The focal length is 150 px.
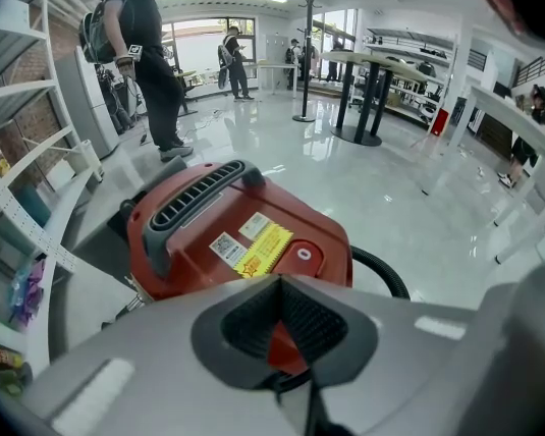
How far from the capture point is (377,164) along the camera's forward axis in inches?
37.28

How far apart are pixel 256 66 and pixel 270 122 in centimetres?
170.3

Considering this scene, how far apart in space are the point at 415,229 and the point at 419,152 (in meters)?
1.26

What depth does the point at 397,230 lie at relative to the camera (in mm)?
595

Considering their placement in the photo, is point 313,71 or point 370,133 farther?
point 313,71

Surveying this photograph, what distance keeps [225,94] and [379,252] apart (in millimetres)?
4959

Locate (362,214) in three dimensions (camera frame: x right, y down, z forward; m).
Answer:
(0.425, -0.011, 0.664)

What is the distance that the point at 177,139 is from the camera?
3.404 ft

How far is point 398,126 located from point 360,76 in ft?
5.25

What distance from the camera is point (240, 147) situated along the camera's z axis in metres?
1.12

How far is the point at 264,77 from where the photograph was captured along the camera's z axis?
348.1cm

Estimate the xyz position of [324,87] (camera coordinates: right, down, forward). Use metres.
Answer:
(1.398, -3.594, 3.224)

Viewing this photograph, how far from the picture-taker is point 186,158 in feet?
3.45

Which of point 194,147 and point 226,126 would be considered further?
point 226,126

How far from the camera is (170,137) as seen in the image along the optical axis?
93.9 centimetres

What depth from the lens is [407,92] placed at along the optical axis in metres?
1.67

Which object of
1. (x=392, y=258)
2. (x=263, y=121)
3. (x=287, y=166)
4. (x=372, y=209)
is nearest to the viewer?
(x=392, y=258)

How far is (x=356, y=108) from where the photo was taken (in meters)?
2.21

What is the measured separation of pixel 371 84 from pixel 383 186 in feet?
2.63

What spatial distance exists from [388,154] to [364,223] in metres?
0.93

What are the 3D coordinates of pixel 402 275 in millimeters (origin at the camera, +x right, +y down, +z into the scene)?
(497, 236, 468)

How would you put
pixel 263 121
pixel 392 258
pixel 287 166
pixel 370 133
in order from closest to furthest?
pixel 392 258 < pixel 287 166 < pixel 370 133 < pixel 263 121

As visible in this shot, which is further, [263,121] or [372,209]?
[263,121]
